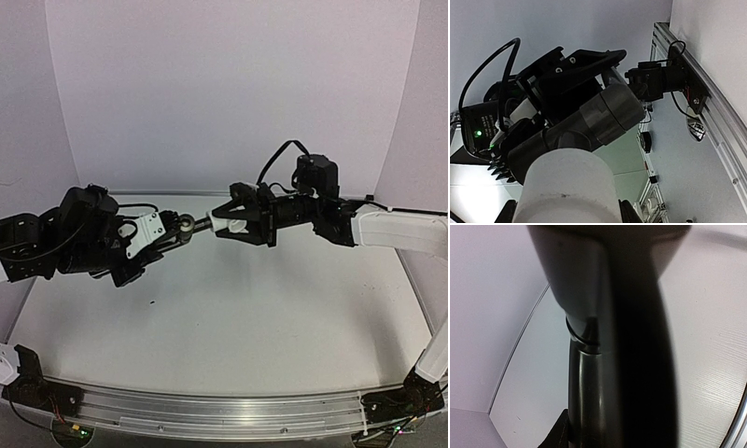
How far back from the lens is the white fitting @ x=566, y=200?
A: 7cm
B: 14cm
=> A
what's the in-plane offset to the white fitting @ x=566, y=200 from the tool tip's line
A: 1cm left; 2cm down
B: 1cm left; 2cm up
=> B
